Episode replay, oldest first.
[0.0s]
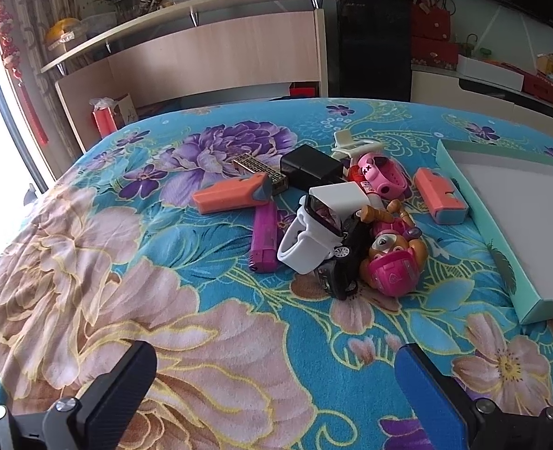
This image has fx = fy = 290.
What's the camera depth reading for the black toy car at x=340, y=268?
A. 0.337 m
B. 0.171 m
B
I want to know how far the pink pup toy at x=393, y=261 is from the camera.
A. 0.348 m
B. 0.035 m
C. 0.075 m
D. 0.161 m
D
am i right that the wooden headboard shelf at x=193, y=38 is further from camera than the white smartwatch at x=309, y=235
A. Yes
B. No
A
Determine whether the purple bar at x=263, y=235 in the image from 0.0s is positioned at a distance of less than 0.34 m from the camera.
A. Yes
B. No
A
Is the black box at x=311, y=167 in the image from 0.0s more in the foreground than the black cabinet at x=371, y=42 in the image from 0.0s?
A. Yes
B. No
A
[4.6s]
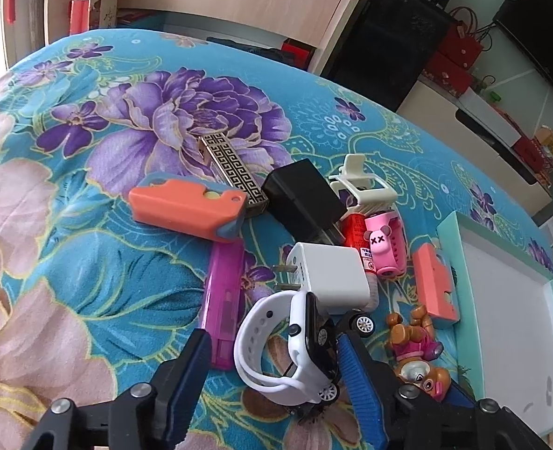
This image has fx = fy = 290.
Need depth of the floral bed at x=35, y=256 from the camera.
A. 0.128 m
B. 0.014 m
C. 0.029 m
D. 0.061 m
A
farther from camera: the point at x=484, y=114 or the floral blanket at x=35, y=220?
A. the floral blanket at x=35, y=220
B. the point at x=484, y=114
B
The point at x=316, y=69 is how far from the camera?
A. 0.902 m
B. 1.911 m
A
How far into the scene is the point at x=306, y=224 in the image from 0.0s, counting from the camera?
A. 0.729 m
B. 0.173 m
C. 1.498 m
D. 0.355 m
B
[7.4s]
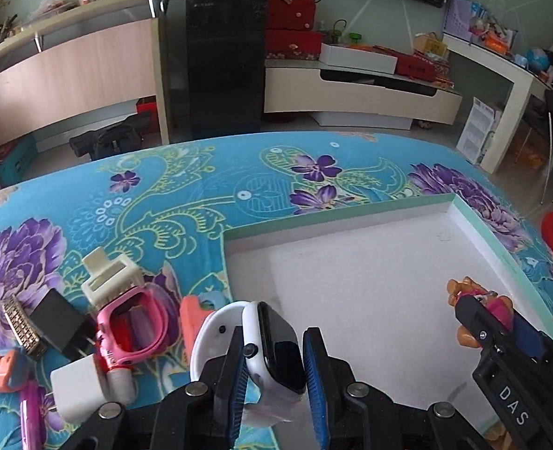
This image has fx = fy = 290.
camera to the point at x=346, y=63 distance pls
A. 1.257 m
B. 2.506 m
A
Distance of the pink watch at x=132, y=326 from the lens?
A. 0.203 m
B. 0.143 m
A
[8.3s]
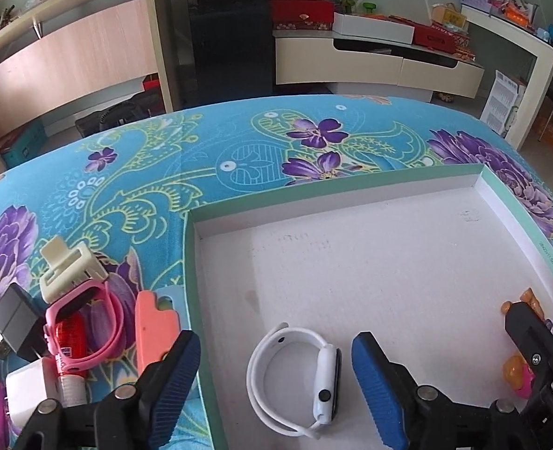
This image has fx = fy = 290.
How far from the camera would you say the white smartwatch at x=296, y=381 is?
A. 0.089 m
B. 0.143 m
B
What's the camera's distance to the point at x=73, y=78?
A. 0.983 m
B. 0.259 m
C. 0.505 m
A
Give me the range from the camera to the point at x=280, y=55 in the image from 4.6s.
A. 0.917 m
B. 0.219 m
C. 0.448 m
A
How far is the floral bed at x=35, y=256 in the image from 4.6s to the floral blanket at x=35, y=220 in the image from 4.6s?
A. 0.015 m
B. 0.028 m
B
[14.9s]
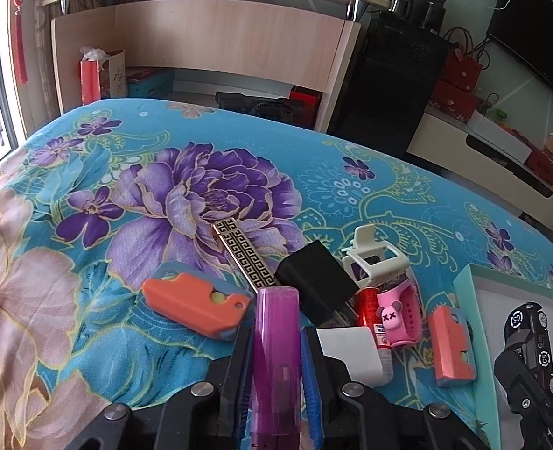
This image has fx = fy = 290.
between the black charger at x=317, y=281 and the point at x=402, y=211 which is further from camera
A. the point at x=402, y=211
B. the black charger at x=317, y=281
A
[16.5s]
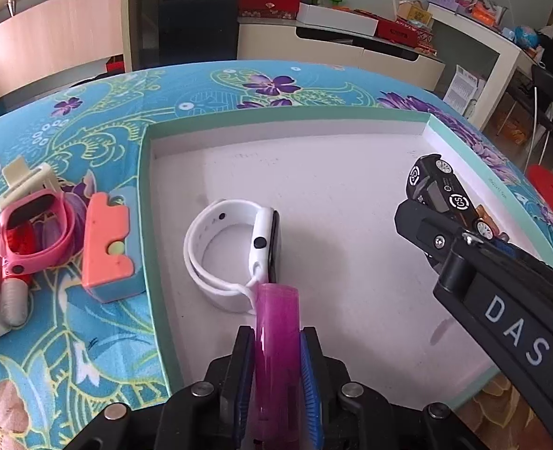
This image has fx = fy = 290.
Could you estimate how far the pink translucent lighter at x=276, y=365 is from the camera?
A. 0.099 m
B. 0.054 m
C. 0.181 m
A
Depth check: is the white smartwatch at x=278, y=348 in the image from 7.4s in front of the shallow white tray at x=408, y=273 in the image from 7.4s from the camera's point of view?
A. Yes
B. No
A
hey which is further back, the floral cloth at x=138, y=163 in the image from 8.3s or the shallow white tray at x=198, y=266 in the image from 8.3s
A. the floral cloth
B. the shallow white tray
A
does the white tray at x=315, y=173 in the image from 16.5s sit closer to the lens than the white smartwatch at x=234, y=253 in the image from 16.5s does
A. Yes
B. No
B
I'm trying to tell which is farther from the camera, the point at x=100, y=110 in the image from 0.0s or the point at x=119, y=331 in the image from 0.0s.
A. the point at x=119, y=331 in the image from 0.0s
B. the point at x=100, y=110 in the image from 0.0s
B
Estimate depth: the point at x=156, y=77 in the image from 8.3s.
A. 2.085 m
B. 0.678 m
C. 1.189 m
C
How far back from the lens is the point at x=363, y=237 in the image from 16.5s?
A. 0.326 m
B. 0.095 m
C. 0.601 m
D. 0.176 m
D
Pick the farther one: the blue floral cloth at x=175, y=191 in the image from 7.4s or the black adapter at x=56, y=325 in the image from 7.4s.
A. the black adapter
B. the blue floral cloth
B
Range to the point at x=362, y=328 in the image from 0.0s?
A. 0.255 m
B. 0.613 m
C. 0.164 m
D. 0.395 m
C
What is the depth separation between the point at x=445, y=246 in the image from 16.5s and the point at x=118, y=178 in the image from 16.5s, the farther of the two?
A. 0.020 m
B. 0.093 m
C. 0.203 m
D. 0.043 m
B
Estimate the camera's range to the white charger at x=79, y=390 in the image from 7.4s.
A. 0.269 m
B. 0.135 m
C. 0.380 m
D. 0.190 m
B
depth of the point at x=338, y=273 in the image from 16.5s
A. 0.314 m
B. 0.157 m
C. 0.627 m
B
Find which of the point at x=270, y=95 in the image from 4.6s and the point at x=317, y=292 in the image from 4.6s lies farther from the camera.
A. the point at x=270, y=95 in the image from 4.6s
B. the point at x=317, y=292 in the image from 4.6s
A
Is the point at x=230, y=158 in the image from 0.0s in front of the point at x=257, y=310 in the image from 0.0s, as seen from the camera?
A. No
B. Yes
A
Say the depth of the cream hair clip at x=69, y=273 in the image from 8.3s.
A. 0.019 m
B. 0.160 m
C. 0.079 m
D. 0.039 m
B
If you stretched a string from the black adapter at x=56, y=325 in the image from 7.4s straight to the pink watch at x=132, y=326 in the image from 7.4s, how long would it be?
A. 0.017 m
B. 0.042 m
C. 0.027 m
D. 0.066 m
D
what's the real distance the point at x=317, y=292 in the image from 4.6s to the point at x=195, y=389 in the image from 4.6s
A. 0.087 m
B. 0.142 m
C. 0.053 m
A
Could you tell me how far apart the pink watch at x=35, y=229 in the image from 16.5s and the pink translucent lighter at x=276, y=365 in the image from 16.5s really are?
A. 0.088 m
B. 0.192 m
B
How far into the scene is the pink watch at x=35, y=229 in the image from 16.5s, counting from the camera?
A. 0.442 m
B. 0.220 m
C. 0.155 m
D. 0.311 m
C
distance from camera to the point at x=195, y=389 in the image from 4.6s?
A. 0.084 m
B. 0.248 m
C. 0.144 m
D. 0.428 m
A
